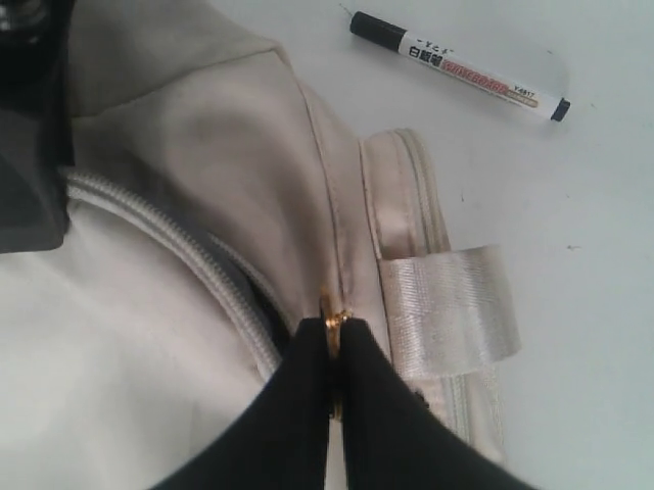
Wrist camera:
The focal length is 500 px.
Q: In terms of distance from the camera, does point x=319, y=326 exceed point x=489, y=95?
A: No B: Yes
A: A
Q: From the camera, how far is point x=592, y=248?
A: 28.2 cm B: 49.7 cm C: 16.0 cm
A: A
Q: Along the viewing direction, how far away is point x=601, y=417?
A: 13.5 cm B: 26.9 cm C: 6.8 cm D: 3.4 cm
A: B
Q: What depth does the camera see point x=649, y=357 at?
A: 26.9 cm B: 106.1 cm C: 67.1 cm D: 42.5 cm
A: A
Q: From the camera, how far is point x=461, y=186?
A: 29.9 cm B: 119.8 cm C: 59.9 cm
A: A
